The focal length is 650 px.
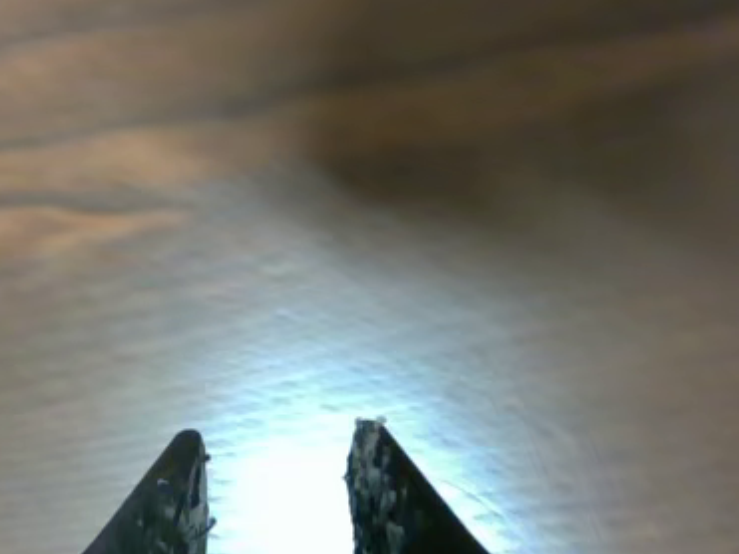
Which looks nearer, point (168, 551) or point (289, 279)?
point (168, 551)

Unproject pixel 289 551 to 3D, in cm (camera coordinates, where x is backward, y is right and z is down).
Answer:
(-16.7, -2.1, 7.1)

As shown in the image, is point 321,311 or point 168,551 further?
point 321,311

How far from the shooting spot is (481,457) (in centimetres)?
16.1

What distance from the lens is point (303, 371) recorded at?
0.159m

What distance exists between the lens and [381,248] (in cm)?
15.4

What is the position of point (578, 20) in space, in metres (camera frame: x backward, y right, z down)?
(-0.144, 0.044, -0.054)

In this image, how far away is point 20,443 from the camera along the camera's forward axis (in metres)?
0.166

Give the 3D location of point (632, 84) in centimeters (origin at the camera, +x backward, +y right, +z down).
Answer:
(-14.6, 5.5, -4.1)

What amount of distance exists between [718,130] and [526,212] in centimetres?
4.1

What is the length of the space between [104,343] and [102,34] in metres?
0.078

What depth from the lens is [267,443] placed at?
0.162 m

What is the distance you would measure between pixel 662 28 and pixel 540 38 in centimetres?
2.4

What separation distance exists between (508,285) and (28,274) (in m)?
0.120

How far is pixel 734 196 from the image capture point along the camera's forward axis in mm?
149

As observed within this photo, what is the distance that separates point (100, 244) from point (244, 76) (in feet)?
0.182

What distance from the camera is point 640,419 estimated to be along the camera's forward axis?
15.8 cm

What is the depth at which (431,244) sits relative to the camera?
0.502 ft

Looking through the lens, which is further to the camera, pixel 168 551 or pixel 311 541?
pixel 311 541

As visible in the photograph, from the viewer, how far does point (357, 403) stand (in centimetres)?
16.0

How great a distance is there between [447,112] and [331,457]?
0.087 metres
